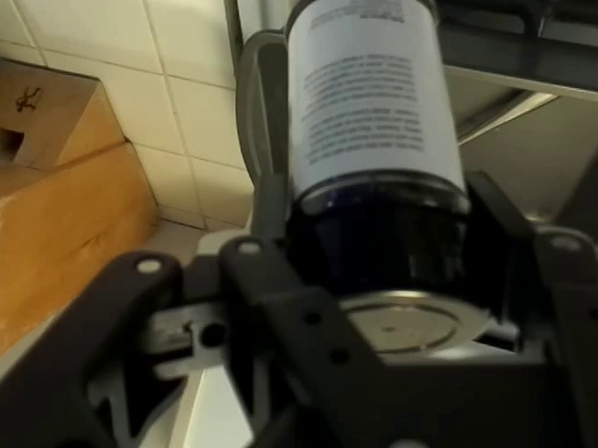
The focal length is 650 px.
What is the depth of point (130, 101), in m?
0.546
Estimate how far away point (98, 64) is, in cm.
51.7
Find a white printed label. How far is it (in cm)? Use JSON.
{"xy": [372, 117], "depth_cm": 14.8}
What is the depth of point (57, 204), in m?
0.497
